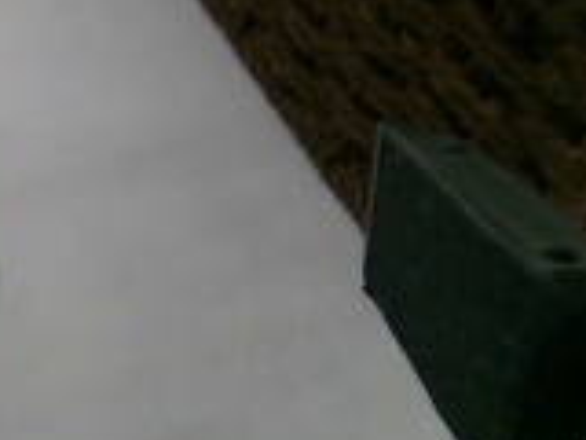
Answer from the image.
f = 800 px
For this image, determine the depth of pixel (434, 56). (Unit: inches) Format: JSON

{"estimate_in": 6.4}

Is it pixel (573, 12) or pixel (514, 335) that's farther from the camera? Format: JSON

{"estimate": "pixel (573, 12)"}

Please report the distance between the lens and pixel (551, 434). (Unit: inches) Format: JSON

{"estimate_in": 3.3}

Pixel (335, 166) — depth, in inches? Format: JSON

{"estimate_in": 7.9}

Say which is more distant from the camera: pixel (75, 401) or pixel (5, 133). Format: JSON

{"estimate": "pixel (5, 133)"}

Please give distance of pixel (514, 335) from pixel (573, 12). (Unit: inches) Format: JSON

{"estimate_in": 2.9}

